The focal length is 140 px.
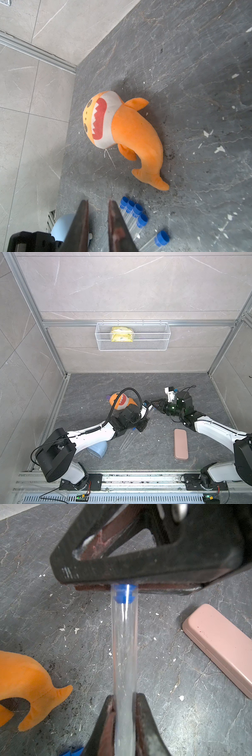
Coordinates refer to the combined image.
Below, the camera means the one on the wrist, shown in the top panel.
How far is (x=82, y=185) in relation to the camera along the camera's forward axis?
455 mm

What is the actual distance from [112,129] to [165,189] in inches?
4.95

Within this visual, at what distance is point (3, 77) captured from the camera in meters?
0.533

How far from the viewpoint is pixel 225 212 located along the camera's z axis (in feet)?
0.625

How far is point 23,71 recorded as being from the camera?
58.6cm

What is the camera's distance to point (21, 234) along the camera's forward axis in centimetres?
13.9

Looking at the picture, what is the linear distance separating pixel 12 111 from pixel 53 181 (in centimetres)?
36.2

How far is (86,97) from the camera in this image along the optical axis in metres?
0.542

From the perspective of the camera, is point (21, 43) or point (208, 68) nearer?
point (208, 68)

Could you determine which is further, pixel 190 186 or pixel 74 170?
pixel 74 170

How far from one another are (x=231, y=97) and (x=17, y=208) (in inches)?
30.92

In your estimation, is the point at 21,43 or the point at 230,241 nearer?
the point at 230,241

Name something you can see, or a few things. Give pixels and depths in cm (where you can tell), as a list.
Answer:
- tubes [148, 246]
- worktop [212, 109]: 21.9 cm

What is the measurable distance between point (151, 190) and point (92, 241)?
0.244 m

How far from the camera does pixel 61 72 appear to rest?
2.331 ft

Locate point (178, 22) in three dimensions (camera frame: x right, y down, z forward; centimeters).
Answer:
(9.4, -18.0, 28.4)

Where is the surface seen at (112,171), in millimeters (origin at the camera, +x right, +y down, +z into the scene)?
(-36, 107, 353)

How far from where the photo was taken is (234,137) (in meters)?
0.197
